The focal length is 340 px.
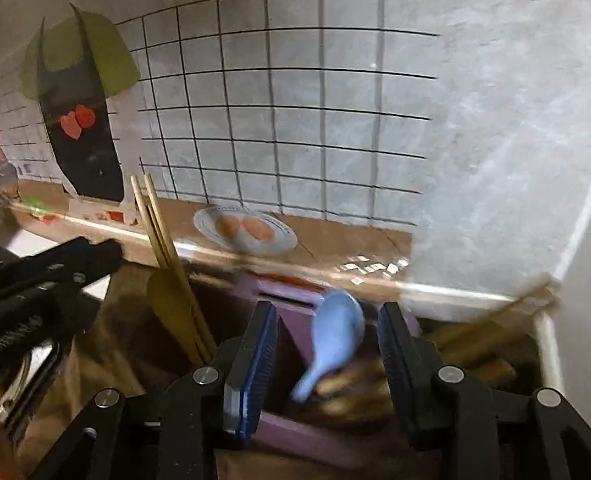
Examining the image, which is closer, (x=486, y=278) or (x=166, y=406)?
(x=166, y=406)

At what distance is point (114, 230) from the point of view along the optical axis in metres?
0.425

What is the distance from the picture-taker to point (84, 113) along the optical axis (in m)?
0.322

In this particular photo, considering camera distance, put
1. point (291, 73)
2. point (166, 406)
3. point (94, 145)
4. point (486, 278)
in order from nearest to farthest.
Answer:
point (166, 406)
point (291, 73)
point (486, 278)
point (94, 145)

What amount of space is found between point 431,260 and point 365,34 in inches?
7.78

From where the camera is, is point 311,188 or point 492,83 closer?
point 492,83

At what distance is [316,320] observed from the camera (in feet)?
0.681

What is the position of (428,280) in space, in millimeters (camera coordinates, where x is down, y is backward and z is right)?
(40, -299, 124)

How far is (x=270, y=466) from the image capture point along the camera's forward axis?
22.8 cm

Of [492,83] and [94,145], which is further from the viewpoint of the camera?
[94,145]

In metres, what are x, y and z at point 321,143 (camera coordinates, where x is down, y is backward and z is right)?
(-0.075, -0.254, 0.020)

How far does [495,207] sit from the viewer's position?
233 mm

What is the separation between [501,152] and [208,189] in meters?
0.263

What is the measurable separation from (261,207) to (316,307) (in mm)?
126

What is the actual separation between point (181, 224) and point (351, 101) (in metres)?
0.237

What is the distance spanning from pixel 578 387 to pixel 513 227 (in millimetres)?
147

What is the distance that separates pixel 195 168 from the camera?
1.025 ft

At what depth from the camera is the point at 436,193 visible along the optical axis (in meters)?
0.245

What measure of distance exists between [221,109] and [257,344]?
0.743 feet

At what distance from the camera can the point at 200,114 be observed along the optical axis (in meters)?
0.274

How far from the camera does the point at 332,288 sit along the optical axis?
13.06 inches

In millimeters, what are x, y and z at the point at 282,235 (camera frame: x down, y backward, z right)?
(-4, -327, -12)

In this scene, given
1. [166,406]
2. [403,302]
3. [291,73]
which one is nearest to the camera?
[166,406]
